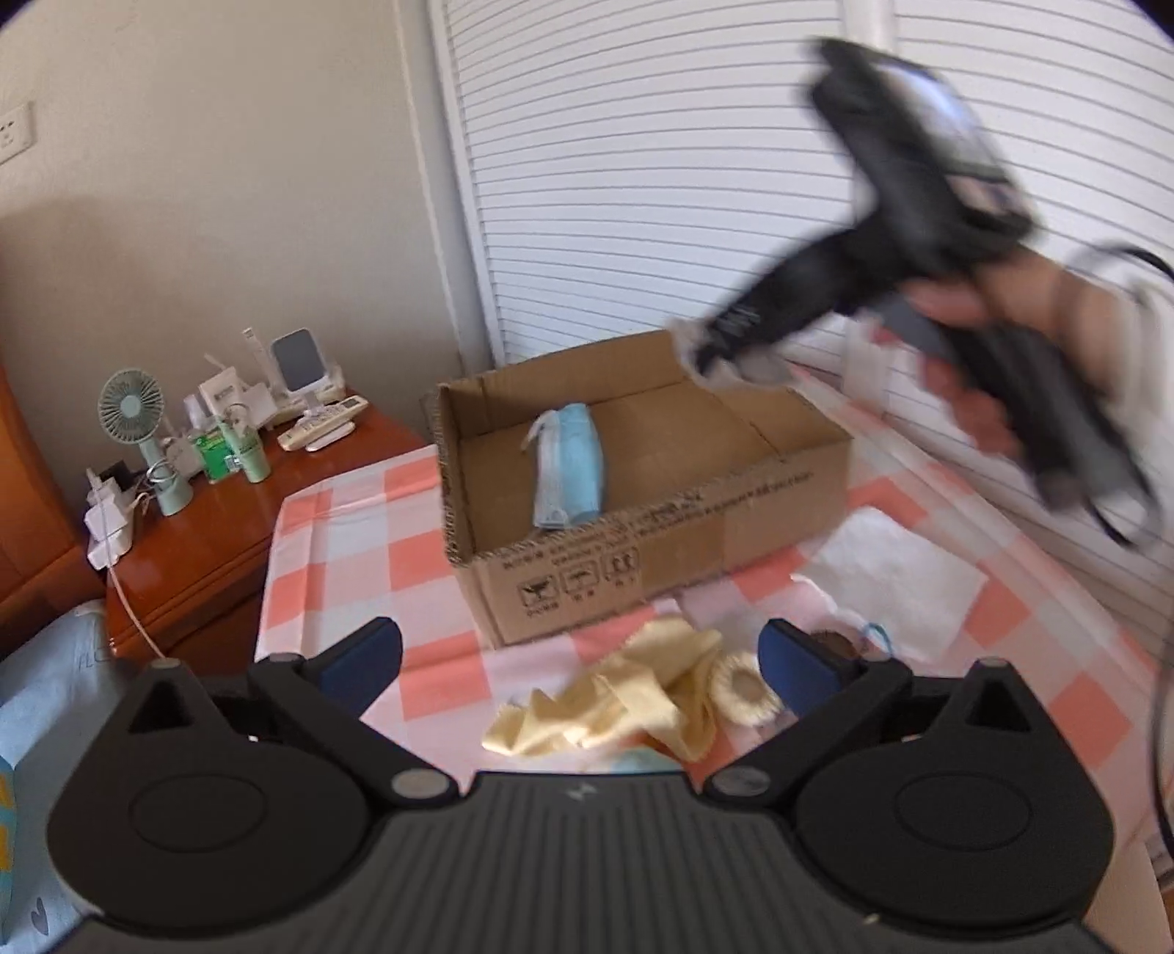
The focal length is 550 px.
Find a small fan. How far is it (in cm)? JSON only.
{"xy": [132, 398], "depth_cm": 54.5}
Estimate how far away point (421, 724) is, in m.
0.288
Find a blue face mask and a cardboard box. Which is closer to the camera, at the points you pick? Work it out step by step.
Blue face mask: pixel (569, 498), depth ≈ 37.5 cm
Cardboard box: pixel (698, 501), depth ≈ 29.9 cm
Compare the depths: 29.9 < 37.5
Closer to the camera: cardboard box
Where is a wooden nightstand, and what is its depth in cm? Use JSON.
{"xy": [193, 568], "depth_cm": 51.7}
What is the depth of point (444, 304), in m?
1.036
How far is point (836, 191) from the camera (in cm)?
44.8
